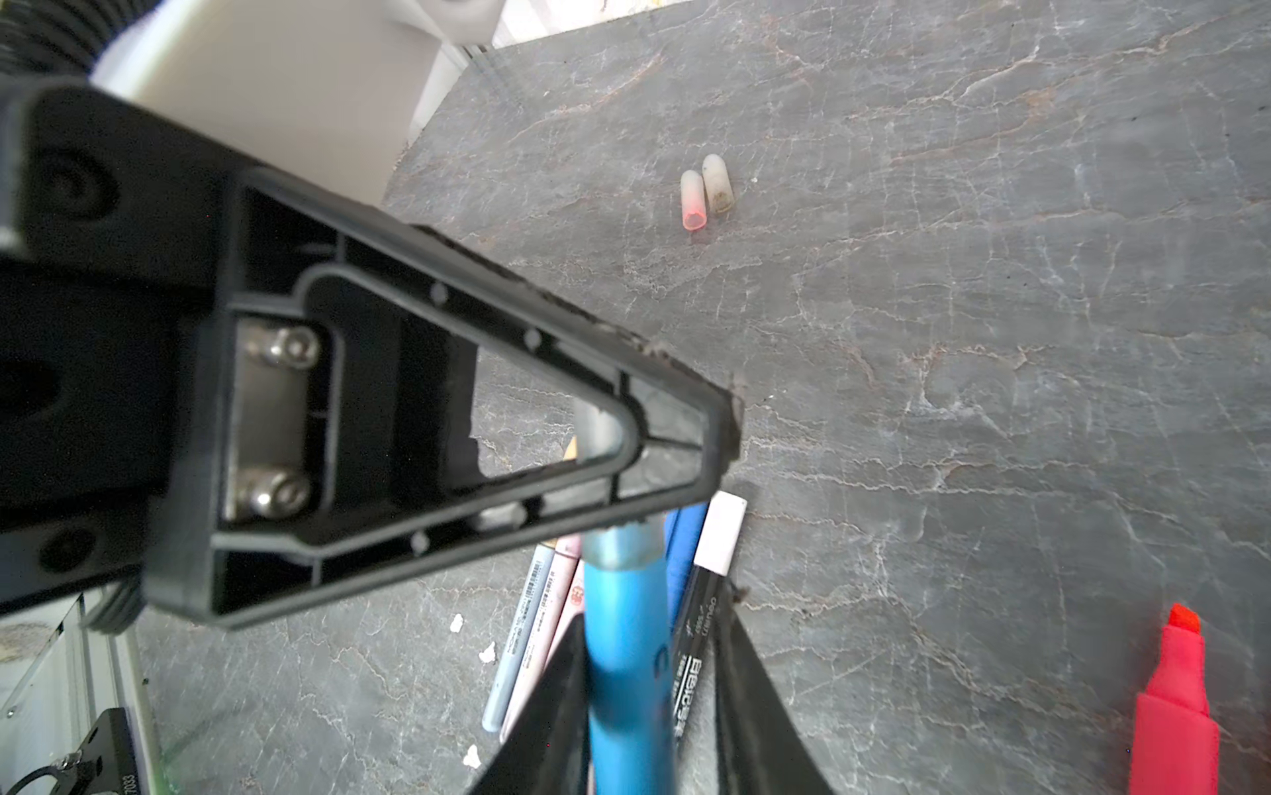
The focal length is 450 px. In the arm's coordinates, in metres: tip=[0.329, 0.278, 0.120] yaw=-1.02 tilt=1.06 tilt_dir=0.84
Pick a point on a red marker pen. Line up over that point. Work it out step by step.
Red marker pen: at (1176, 733)
Going straight down, the gripper lands at: (649, 642)
Offset right in the image ≈ 0.107 m
Offset up in the image ≈ -0.017 m
Image right, in the arm's axes = (cos(yaw), sin(yaw)) = (cos(-1.02), sin(-1.02)) = (0.523, -0.852)
Image up, in the arm's axes = (-sin(yaw), cos(yaw)) = (0.852, 0.523)
Move = offset right · image right + offset up · image up = 0.107 · (0.523, -0.852) + (-0.017) · (0.852, 0.523) = (0.041, -0.100) m
New position = tip + move = (0.329, 0.278) + (0.041, -0.100) = (0.370, 0.178) m
Distance to move = √(0.041² + (-0.100)²) = 0.108 m
Lined up already (within 0.02 m)? 0.108 ≥ 0.02, so no
